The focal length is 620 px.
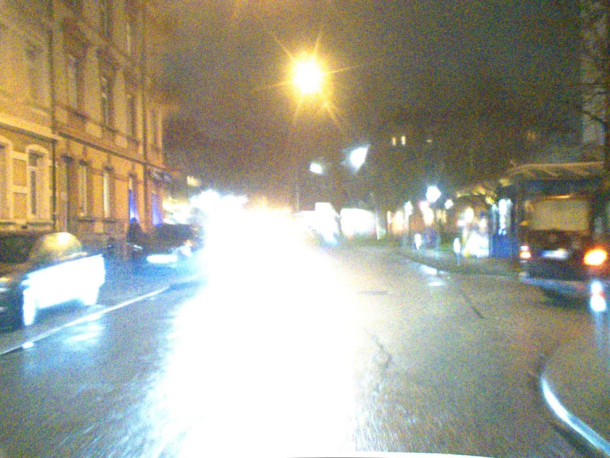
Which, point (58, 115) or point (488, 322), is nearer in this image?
point (488, 322)

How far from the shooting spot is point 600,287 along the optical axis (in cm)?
653

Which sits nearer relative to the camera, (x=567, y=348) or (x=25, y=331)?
(x=567, y=348)

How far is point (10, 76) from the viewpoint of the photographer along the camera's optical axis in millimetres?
18396

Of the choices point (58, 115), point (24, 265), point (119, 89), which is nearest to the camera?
point (24, 265)

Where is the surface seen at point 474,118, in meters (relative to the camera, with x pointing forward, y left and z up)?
(29.86, -8.34, 5.17)

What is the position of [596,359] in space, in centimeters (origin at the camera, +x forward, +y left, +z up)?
(621, -300, -128)

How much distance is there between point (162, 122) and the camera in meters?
34.9

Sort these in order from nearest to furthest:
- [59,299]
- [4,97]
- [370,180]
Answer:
[59,299] < [4,97] < [370,180]

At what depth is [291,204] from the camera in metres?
46.7

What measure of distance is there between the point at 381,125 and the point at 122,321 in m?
40.4

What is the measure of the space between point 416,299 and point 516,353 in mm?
4366

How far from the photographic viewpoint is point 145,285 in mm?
16621

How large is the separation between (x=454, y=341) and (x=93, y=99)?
20850mm

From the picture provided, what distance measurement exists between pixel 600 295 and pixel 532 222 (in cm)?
463

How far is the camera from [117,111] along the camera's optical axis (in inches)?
1088

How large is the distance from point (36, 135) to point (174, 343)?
14158 mm

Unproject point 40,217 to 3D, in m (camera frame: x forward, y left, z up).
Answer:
(20.63, 8.65, 0.37)

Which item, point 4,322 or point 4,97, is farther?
point 4,97

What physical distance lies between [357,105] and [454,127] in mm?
18166

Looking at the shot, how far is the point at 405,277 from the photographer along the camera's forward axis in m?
16.7

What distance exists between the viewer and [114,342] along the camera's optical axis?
843cm

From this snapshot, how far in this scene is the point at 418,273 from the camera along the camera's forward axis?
697 inches
